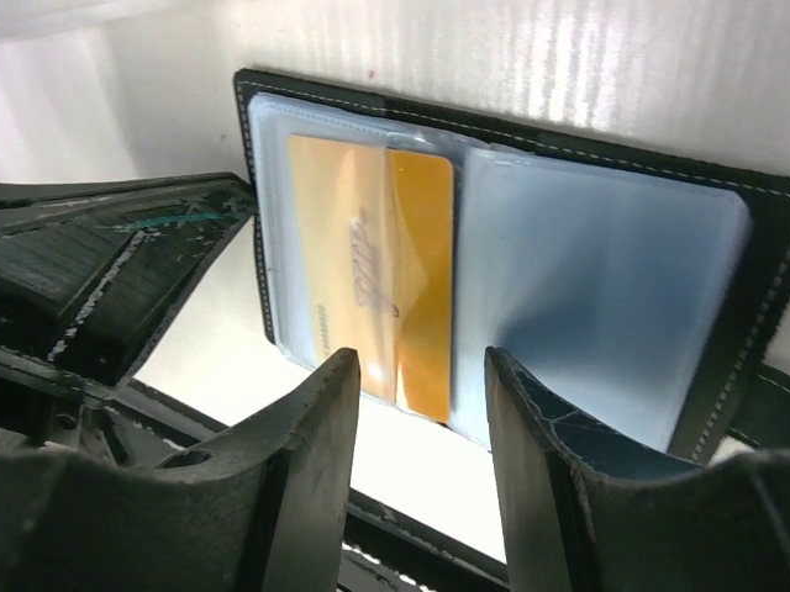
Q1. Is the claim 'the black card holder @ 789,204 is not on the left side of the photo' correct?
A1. yes

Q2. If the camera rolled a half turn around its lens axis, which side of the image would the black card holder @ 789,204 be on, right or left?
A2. left

